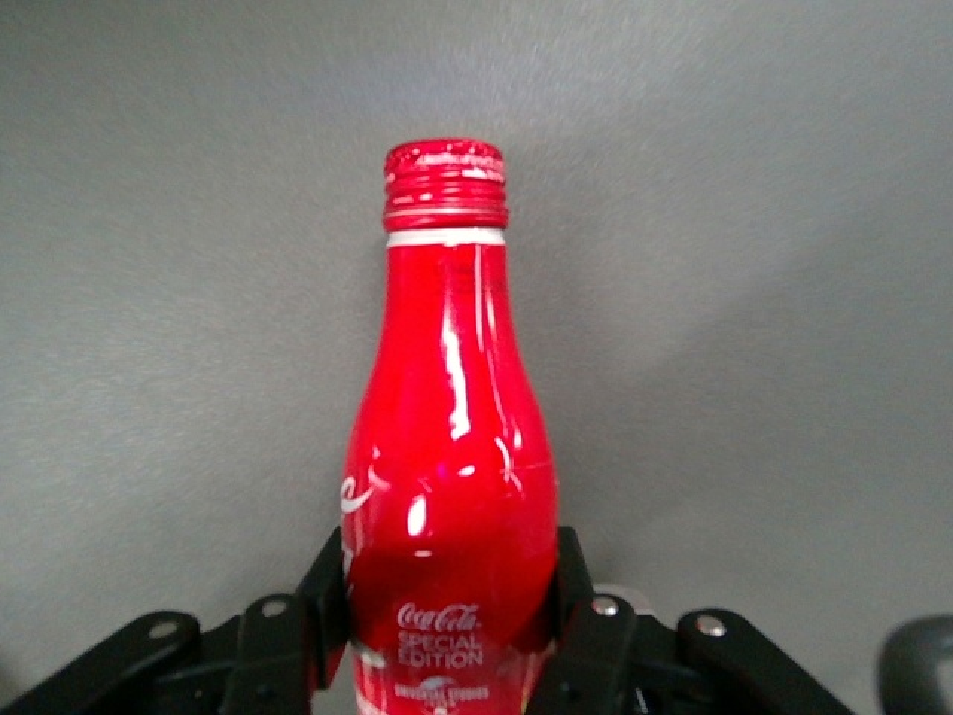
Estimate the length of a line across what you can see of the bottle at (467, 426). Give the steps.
Actual size ≈ 4.1 cm
Edge pixels: (355, 426), (542, 426)
Size in the image = 542 - 355 = 187 px
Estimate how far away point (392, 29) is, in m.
0.16
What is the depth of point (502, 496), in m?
0.12
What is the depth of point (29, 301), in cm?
16.5
